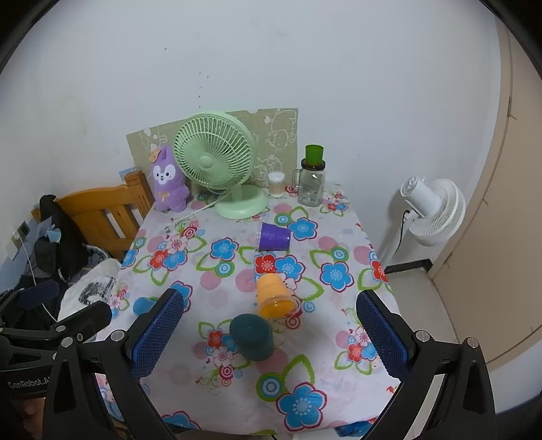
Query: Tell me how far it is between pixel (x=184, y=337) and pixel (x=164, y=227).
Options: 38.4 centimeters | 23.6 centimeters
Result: 38.4 centimeters
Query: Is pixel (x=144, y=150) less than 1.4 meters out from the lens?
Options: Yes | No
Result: Yes
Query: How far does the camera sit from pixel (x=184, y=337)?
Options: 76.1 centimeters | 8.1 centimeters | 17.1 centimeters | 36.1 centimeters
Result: 36.1 centimeters
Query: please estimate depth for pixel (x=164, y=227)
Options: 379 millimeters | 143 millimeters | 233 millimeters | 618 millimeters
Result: 618 millimeters
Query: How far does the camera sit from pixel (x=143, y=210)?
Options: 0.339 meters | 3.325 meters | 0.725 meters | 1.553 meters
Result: 0.725 meters
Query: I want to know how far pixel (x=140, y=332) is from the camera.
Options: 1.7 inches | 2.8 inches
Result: 2.8 inches
